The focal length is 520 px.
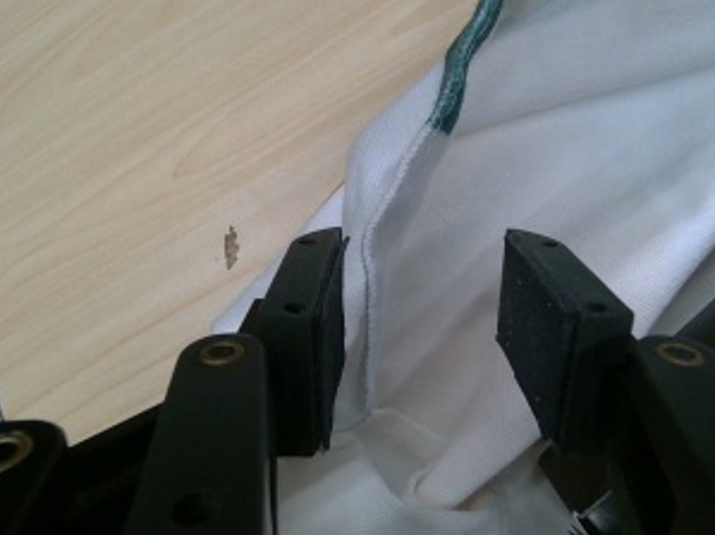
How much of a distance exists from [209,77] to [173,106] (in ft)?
0.061

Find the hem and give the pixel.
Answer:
(369, 283)

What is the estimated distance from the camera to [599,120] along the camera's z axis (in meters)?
0.154

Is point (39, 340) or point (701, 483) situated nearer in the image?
point (701, 483)

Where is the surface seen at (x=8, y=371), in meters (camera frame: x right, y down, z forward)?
(-0.137, 0.041, 0.212)

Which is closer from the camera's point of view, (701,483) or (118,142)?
(701,483)

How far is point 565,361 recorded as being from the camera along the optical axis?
77mm

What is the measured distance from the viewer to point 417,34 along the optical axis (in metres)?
0.194

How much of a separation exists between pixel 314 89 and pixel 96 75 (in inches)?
3.89

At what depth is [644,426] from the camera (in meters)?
0.066

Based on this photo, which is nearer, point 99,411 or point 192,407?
point 192,407

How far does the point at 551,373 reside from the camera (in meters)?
0.081

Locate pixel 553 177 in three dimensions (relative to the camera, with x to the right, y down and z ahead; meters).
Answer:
(0.061, -0.028, 0.157)

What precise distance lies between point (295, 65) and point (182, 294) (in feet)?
0.322

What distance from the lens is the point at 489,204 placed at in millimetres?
162

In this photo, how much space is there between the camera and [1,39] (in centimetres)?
24.4

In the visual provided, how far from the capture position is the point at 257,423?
0.062 meters

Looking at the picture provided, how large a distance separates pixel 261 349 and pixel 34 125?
0.693 feet
